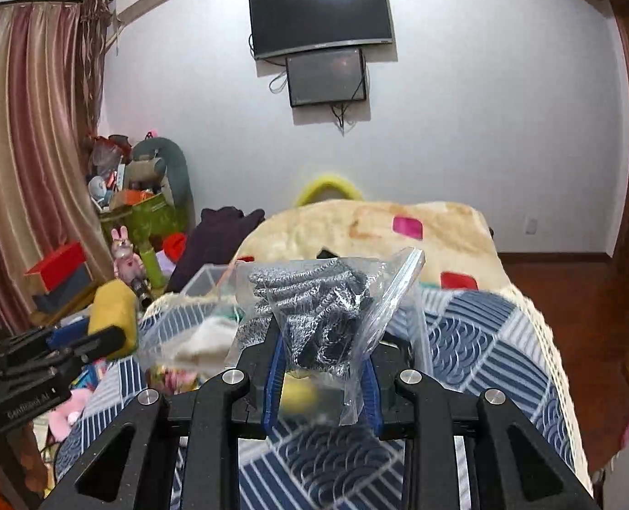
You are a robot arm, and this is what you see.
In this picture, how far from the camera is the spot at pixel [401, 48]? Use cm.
About 111.1 centimeters from the camera.
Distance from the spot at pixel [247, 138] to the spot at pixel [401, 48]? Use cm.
Approximately 99.8 centimeters.
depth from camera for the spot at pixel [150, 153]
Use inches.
Maybe 59.5 inches.
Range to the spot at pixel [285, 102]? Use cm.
Approximately 137.5 centimeters.
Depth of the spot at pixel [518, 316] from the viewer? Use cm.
I'd estimate 24.4 centimeters.
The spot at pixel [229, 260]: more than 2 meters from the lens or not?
No
